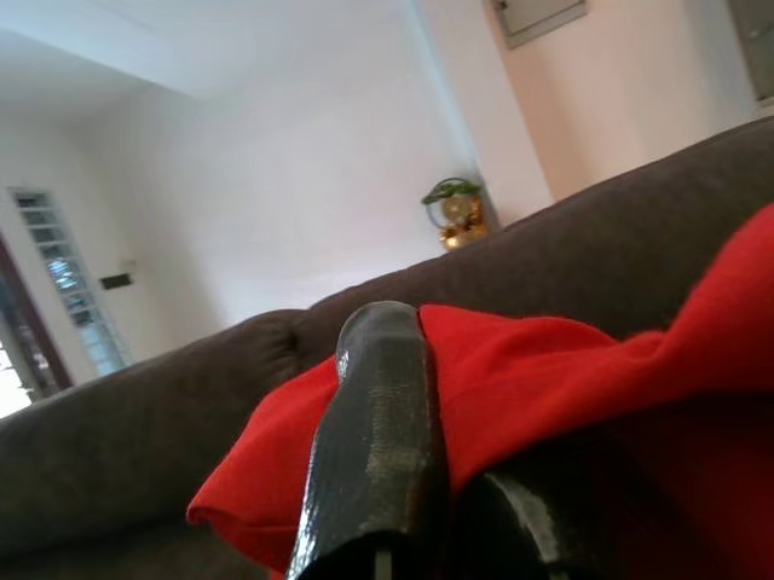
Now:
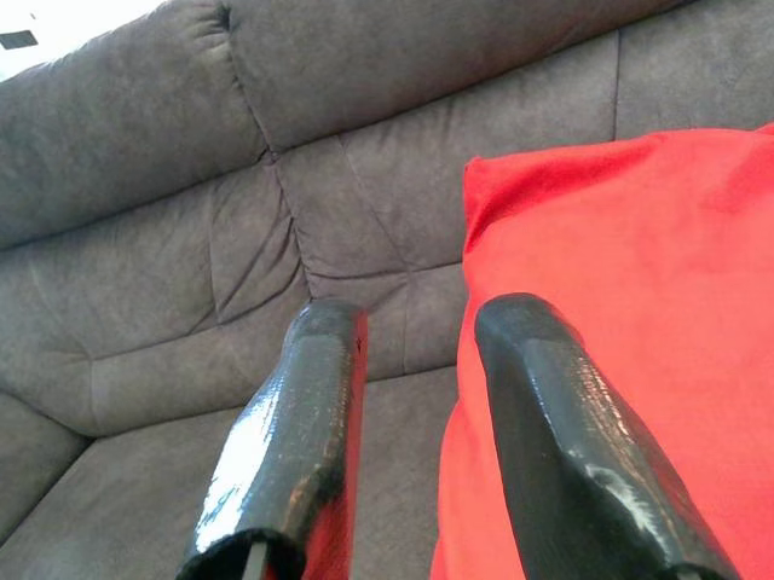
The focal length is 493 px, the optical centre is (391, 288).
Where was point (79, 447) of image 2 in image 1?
out of view
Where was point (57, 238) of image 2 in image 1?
[95, 544]
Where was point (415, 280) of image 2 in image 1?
out of view
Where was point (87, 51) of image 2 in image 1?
[165, 370]
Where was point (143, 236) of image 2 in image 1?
[183, 551]
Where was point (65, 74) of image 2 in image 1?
[142, 392]
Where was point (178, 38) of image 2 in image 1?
[249, 363]
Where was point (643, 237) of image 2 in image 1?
out of view
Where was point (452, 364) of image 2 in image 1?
out of view
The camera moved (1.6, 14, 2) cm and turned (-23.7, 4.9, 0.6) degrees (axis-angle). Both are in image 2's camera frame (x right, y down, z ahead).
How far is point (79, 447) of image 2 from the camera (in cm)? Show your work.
Same point in image 1: out of view, so can't triangulate
Depth ~ 78.2 cm
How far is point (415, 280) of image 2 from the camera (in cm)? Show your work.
Same point in image 1: out of view, so can't triangulate
Depth ~ 60.4 cm
